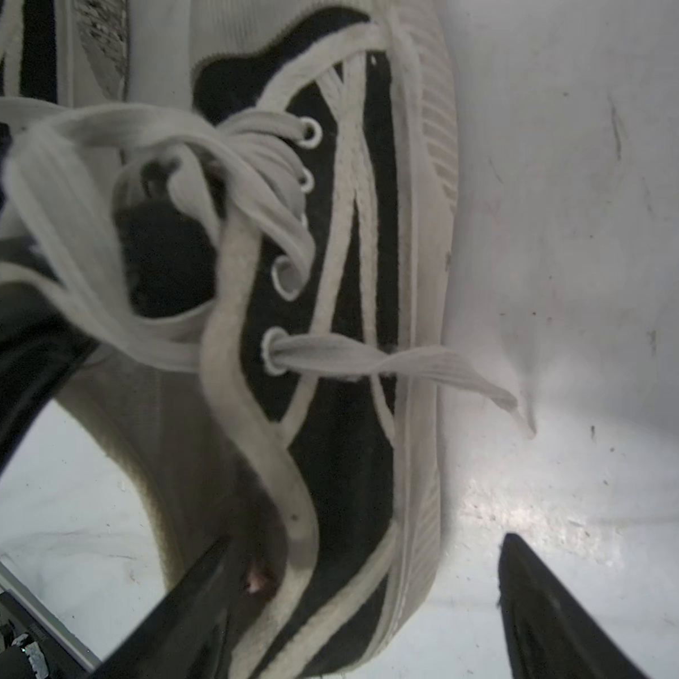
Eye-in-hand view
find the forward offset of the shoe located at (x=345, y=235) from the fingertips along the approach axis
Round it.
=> roughly 4 cm
